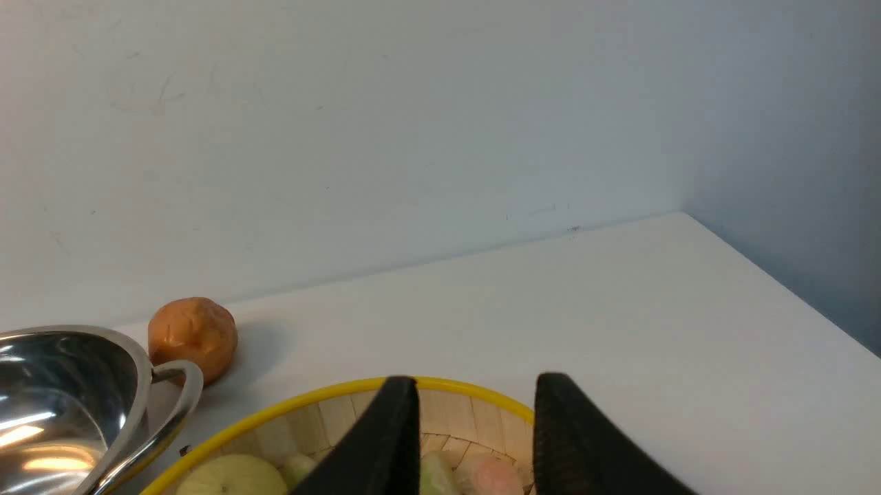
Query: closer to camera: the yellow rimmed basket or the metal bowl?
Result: Pretty sure it's the yellow rimmed basket.
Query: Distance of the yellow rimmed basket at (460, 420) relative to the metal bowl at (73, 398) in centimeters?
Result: Around 29 cm, point to point.
